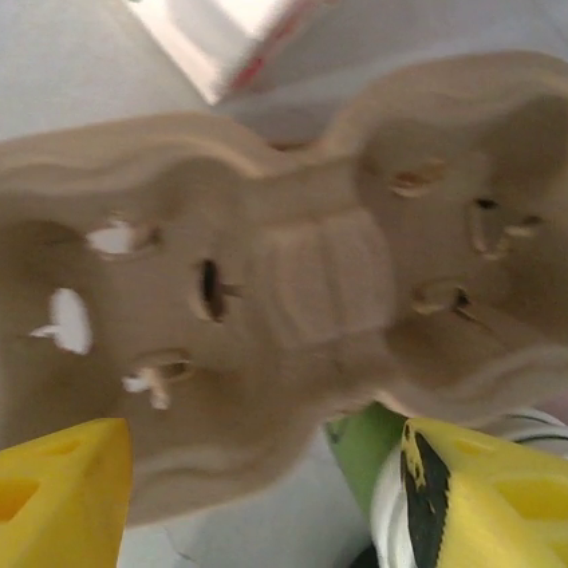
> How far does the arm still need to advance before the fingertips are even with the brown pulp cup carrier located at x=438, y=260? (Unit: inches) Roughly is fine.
4 in in the pointing direction.
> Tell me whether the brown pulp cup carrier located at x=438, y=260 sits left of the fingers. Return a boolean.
False
